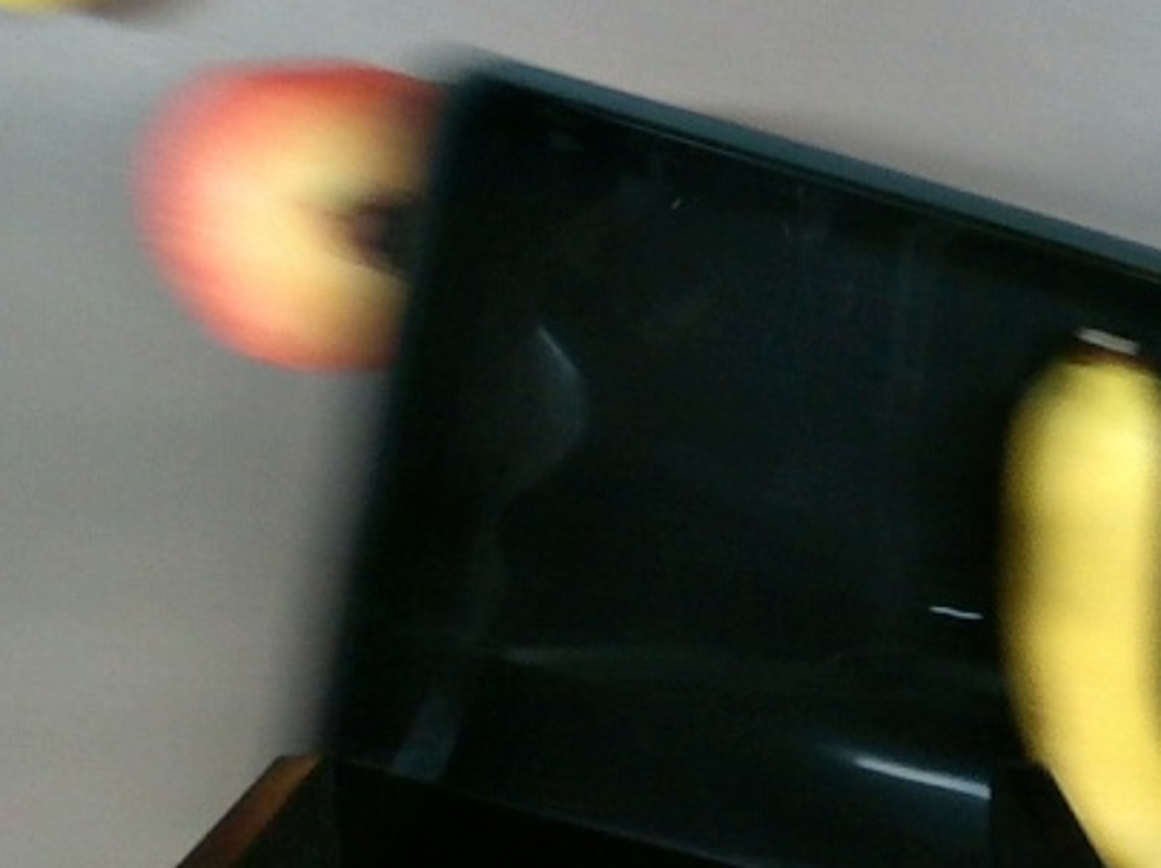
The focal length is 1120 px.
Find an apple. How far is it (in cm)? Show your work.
Pixel: (279, 173)
Edges: (248, 353), (304, 63)
Apparent size = sqrt((304 - 248)^2 + (353 - 63)^2) = 295 px
Physical size: about 6.7 cm
Depth = focal length * physical size / apparent size = 1120 * 6.7 / 295 = 25.4 cm
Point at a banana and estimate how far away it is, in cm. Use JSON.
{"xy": [1096, 474], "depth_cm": 29.2}
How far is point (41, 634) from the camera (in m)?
0.352
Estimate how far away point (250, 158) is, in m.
0.238
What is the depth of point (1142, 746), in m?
0.311
